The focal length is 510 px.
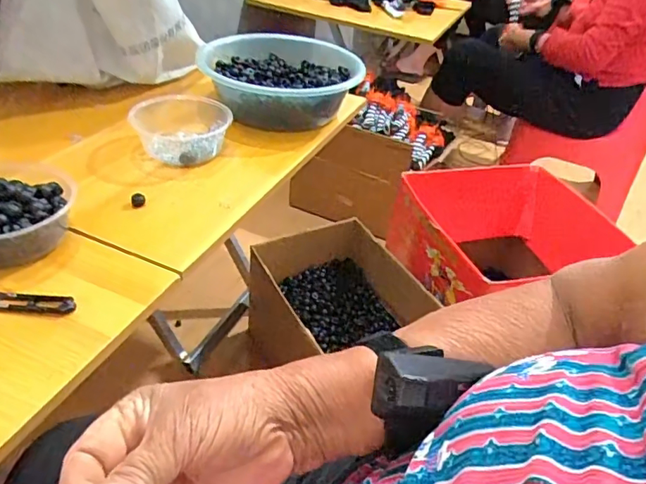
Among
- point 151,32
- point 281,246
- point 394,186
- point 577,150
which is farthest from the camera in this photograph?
point 577,150

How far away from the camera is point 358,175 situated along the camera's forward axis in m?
1.371

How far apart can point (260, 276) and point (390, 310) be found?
0.933ft

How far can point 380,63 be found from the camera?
2.369 m

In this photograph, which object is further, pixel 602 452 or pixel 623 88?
pixel 623 88

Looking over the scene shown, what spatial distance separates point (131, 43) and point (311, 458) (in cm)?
74.3

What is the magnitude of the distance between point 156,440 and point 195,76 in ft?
2.672

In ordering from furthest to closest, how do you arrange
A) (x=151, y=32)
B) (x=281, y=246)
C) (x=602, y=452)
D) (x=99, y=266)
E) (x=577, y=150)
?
1. (x=577, y=150)
2. (x=281, y=246)
3. (x=151, y=32)
4. (x=99, y=266)
5. (x=602, y=452)

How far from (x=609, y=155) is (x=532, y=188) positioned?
2.088 feet

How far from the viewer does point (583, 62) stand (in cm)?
129.2

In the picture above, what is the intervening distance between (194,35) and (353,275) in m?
0.562

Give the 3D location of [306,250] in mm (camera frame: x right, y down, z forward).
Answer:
(-36, 17, 1075)

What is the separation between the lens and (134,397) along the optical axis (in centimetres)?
27.2

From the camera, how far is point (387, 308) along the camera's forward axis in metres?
1.069

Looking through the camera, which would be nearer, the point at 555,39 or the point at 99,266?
the point at 99,266

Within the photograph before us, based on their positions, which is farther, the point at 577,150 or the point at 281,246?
the point at 577,150

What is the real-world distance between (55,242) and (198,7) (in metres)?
1.108

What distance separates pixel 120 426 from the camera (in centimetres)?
26.0

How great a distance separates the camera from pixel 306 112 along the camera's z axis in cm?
82.1

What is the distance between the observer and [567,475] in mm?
163

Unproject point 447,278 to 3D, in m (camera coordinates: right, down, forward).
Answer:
(0.226, 0.067, 0.919)

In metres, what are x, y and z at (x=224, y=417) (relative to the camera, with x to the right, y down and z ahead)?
(-0.049, 0.088, 0.253)

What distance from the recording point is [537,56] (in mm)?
1429
